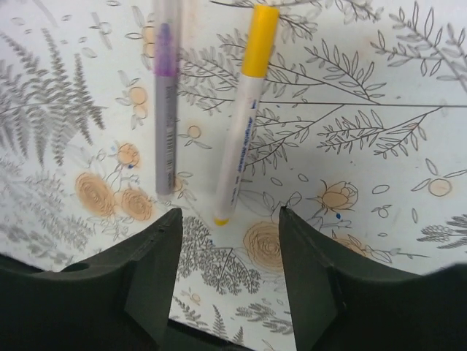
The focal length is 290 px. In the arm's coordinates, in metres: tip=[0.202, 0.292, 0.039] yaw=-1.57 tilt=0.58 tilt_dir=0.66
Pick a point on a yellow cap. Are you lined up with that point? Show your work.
Yellow cap: pixel (259, 40)
Spot straight below the gripper: (250, 191)
Gap right in the image ≈ 0.005 m
Gap up in the image ≈ 0.083 m
Image right, in the arm's axes = (cos(yaw), sin(yaw)) = (cos(-1.57), sin(-1.57)) = (0.001, -1.000)
Image up, in the arm's axes = (-sin(yaw), cos(yaw)) = (1.000, 0.001)
Move = gap right × image right + gap up × image up = 0.005 × (0.001, -1.000) + 0.083 × (1.000, 0.001) = (0.083, -0.005) m
New position = tip + move = (0.202, 0.292) + (0.083, -0.005) = (0.285, 0.287) m
Distance to move = √(0.083² + (-0.005)²) = 0.083 m
Lined up (within 0.02 m)? 0.083 ≥ 0.02, so no
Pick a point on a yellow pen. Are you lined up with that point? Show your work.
Yellow pen: pixel (241, 131)
Spot straight below the gripper: (250, 191)
Gap right in the image ≈ -0.003 m
Gap up in the image ≈ 0.039 m
Image right, in the arm's axes = (cos(yaw), sin(yaw)) = (cos(-1.57), sin(-1.57)) = (0.001, -1.000)
Image up, in the arm's axes = (-sin(yaw), cos(yaw)) = (1.000, 0.001)
Move = gap right × image right + gap up × image up = -0.003 × (0.001, -1.000) + 0.039 × (1.000, 0.001) = (0.039, 0.003) m
New position = tip + move = (0.202, 0.292) + (0.039, 0.003) = (0.241, 0.295) m
Distance to move = √(0.039² + 0.003²) = 0.039 m
Lined up (within 0.02 m)? 0.039 ≥ 0.02, so no
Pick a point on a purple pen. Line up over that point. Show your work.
Purple pen: pixel (166, 124)
Spot straight below the gripper: (250, 191)
Gap right in the image ≈ -0.049 m
Gap up in the image ≈ 0.039 m
Image right, in the arm's axes = (cos(yaw), sin(yaw)) = (cos(-1.57), sin(-1.57)) = (0.001, -1.000)
Image up, in the arm's axes = (-sin(yaw), cos(yaw)) = (1.000, 0.001)
Move = gap right × image right + gap up × image up = -0.049 × (0.001, -1.000) + 0.039 × (1.000, 0.001) = (0.039, 0.049) m
New position = tip + move = (0.202, 0.292) + (0.039, 0.049) = (0.241, 0.341) m
Distance to move = √(0.039² + 0.049²) = 0.063 m
Lined up before the move (within 0.02 m)? 0.063 ≥ 0.02, so no
